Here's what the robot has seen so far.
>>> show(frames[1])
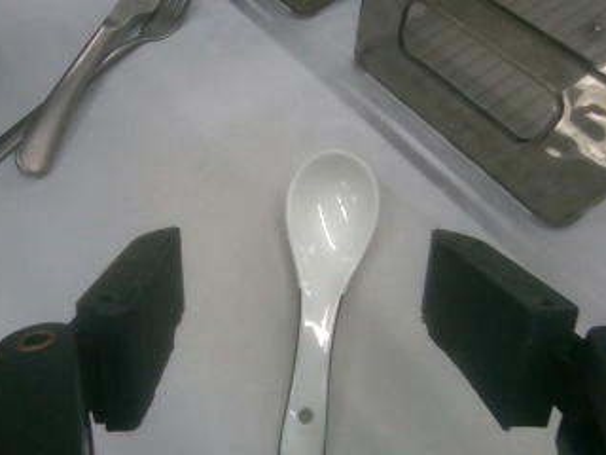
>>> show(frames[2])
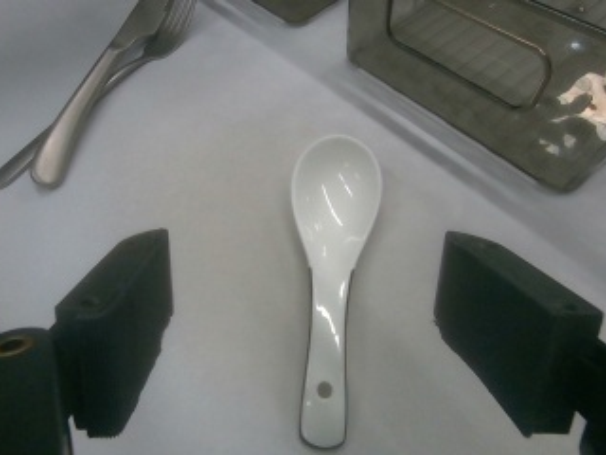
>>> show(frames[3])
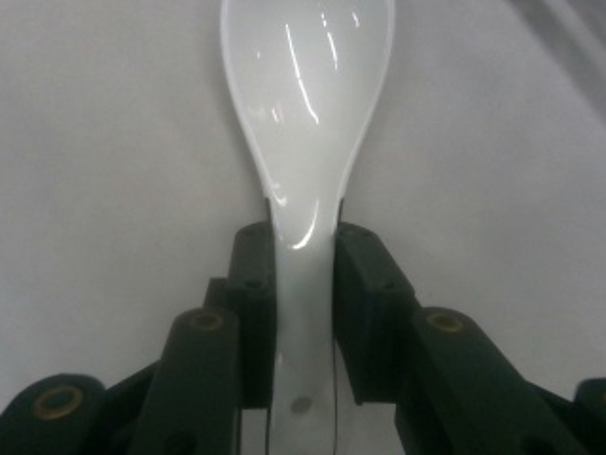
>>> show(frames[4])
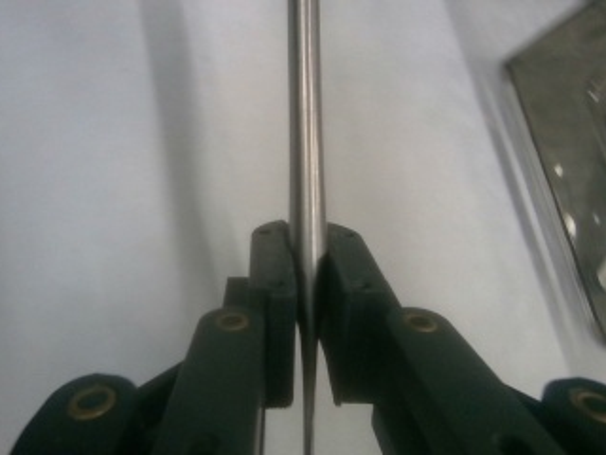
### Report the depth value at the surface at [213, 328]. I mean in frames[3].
~6.5 cm

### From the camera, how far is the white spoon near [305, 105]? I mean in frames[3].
~8.7 cm

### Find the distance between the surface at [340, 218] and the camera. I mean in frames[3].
~9.2 cm

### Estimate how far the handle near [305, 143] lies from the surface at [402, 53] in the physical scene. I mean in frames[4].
~13.0 cm

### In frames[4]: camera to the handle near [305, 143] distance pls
~8.6 cm

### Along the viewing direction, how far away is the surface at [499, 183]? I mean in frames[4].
~19.8 cm

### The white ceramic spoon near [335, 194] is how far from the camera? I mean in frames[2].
~19.8 cm

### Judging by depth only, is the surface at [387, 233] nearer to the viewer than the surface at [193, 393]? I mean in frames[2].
nope

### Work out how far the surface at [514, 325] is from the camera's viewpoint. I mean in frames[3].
~11.6 cm

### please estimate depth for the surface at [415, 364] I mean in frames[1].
~17.7 cm

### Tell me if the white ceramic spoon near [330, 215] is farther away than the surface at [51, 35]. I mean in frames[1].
nope

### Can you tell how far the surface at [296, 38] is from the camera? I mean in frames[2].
~28.1 cm

